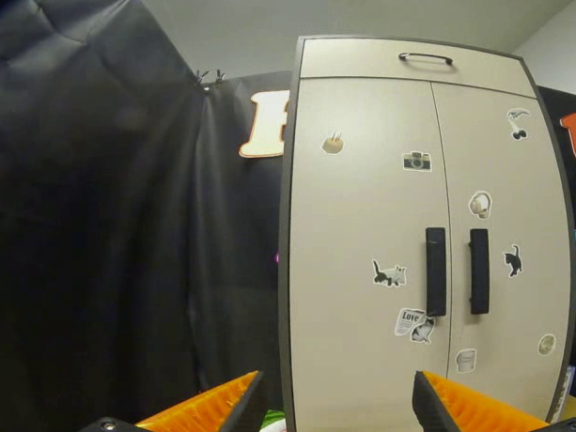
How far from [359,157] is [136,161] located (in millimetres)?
557

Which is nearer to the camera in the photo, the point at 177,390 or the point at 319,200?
the point at 319,200

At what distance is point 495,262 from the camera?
0.372 meters

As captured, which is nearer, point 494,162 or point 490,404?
point 490,404

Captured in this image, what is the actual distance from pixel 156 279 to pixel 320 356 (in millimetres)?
530

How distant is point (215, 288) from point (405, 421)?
65.5cm

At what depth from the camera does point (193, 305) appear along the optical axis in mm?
853

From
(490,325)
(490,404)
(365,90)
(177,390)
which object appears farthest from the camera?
(177,390)

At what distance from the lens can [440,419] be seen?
81 millimetres

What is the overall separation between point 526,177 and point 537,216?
3.10 inches

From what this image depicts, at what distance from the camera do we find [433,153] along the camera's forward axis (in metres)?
0.428

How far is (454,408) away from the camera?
86 mm

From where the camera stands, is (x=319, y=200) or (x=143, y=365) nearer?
(x=319, y=200)

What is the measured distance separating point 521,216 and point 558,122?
27.85 inches

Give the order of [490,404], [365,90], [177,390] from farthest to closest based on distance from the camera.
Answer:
[177,390] > [365,90] > [490,404]

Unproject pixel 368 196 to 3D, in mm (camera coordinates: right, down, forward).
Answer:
(118, -33, 429)

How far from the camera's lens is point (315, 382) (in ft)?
1.261

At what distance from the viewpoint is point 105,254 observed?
57.5cm

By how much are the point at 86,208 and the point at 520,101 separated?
0.906 metres

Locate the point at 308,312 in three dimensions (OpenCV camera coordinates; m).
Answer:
(0.026, 0.155, 0.407)

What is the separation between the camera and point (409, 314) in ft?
1.252

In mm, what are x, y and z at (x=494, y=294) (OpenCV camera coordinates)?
(311, 132, 363)

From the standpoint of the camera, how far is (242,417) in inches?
3.84
